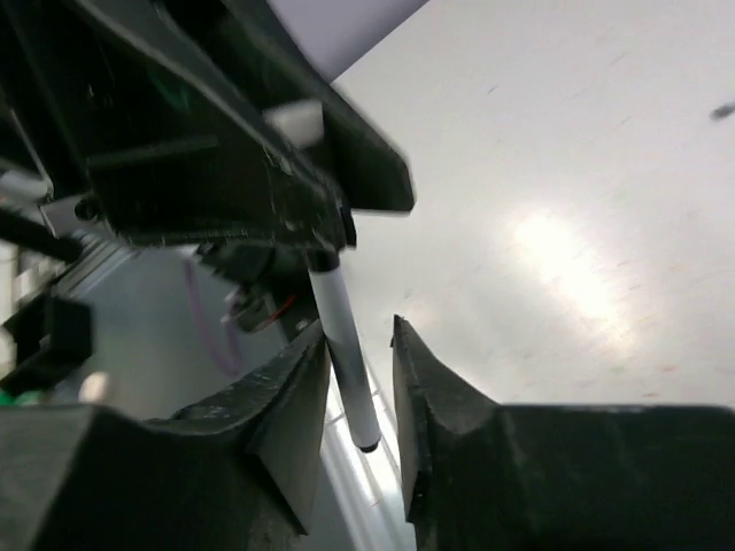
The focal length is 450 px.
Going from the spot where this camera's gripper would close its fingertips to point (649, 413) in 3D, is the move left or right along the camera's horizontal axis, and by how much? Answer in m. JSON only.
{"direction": "right", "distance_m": 0.026}

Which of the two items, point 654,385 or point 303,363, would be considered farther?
point 654,385

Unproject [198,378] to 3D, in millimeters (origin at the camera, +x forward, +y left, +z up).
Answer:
(634, 252, -148)

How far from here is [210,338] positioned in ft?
2.126

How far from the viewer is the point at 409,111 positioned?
0.619 meters

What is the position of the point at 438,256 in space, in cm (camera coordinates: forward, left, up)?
(52.5, -7.2, 2.0)

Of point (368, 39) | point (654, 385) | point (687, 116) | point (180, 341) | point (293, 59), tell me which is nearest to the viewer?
point (293, 59)

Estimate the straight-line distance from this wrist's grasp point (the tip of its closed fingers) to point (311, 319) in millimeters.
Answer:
427

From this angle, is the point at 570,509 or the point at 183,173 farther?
the point at 183,173

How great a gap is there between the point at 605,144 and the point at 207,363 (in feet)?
1.881

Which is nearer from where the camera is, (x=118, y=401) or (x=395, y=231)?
(x=395, y=231)

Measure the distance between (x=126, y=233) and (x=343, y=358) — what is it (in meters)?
0.071

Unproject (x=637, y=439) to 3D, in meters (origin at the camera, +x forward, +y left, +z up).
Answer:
(0.033, -0.019, -0.012)

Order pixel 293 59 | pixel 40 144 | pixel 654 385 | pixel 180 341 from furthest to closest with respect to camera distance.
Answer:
pixel 180 341, pixel 654 385, pixel 40 144, pixel 293 59

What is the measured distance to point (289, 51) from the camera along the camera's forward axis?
0.345ft

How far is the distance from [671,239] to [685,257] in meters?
0.021

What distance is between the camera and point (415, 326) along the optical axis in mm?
509

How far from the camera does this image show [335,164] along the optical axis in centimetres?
10.4

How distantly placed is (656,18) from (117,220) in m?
0.599

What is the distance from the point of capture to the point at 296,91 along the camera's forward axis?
0.101m

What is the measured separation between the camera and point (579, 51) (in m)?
0.529

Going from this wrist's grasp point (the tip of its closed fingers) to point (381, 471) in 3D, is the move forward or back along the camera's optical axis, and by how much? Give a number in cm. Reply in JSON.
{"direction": "forward", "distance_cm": 31.9}

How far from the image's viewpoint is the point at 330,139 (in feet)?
0.331

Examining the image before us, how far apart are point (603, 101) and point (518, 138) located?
9.6 centimetres

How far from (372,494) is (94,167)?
0.436m

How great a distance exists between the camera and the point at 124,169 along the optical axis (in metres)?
0.123

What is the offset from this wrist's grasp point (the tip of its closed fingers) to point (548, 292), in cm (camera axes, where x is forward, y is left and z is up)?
(30.5, -17.9, 0.0)
